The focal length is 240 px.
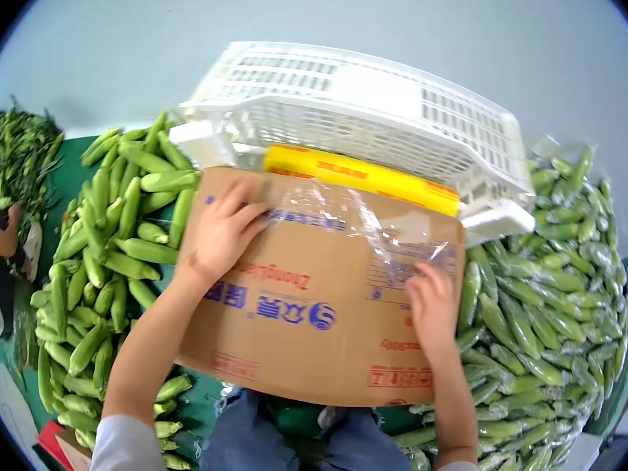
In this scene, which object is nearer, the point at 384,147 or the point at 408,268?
the point at 408,268

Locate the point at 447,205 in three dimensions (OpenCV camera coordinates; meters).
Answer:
(0.278, -0.064, 0.447)

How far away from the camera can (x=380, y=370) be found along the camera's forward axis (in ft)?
1.032

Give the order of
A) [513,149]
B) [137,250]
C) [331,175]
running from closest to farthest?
[513,149], [331,175], [137,250]

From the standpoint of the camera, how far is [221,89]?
10.94 inches

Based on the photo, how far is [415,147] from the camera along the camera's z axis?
0.427 metres

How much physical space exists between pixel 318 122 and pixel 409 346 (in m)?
0.442

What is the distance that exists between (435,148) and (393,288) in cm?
28.5

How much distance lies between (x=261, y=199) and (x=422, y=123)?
26.1cm

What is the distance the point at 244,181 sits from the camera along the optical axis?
356 millimetres

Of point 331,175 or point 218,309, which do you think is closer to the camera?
point 218,309

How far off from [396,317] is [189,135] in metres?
0.411

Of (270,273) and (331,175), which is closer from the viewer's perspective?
(270,273)

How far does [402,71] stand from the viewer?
0.961 ft

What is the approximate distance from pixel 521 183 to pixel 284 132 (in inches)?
18.54

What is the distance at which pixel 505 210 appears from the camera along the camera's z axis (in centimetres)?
26.5

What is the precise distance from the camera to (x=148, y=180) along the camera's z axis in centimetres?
58.7

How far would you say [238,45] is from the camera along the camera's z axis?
0.294 m

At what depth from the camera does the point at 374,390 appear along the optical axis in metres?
0.308

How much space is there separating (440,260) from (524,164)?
224 mm

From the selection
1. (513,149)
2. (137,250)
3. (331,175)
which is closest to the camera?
(513,149)

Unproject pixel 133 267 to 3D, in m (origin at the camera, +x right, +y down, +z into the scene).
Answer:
(-0.511, 0.090, 0.539)

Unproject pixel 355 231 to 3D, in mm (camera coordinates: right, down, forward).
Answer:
(64, -6, 370)
